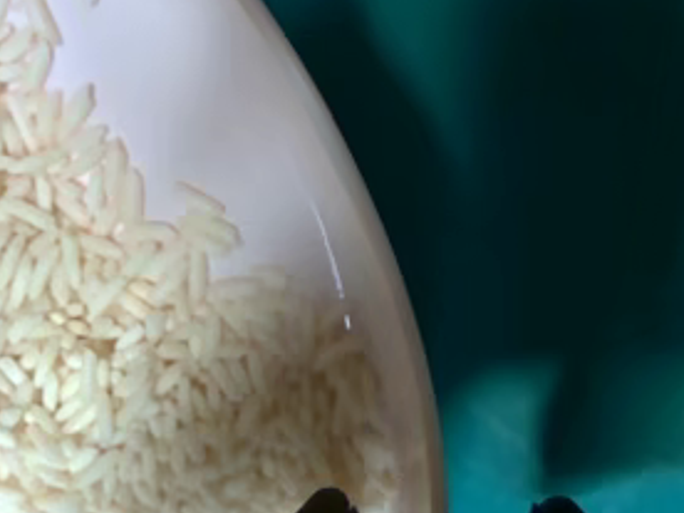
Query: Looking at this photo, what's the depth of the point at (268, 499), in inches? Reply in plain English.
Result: The point at (268, 499) appears at a camera distance of 4.1in.
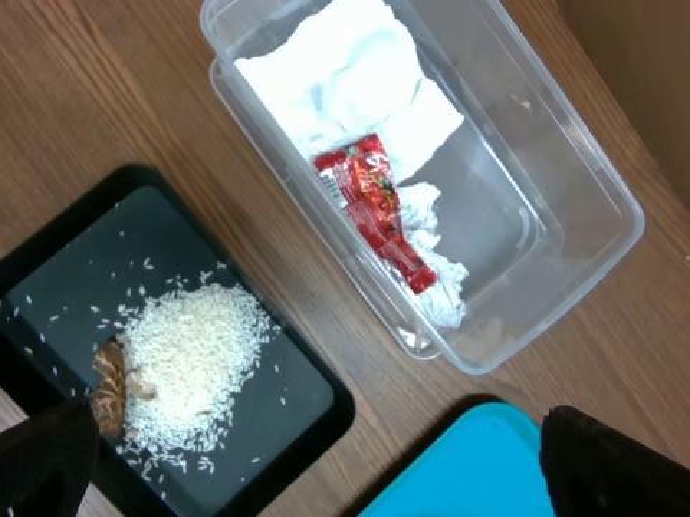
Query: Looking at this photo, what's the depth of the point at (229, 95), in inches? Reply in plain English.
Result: The point at (229, 95) appears at a camera distance of 15.5in.
